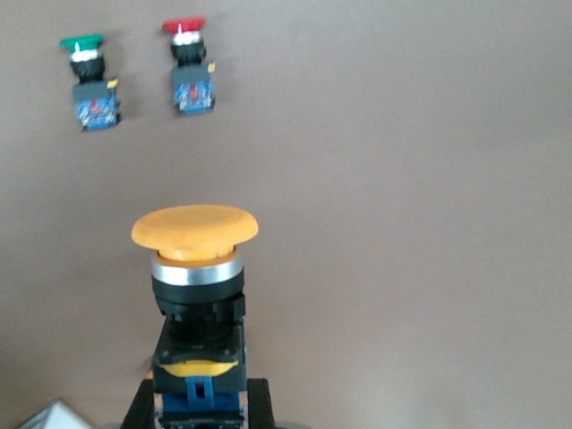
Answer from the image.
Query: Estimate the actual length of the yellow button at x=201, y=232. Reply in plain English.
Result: The span of the yellow button at x=201, y=232 along its longest direction is 1.5 inches.
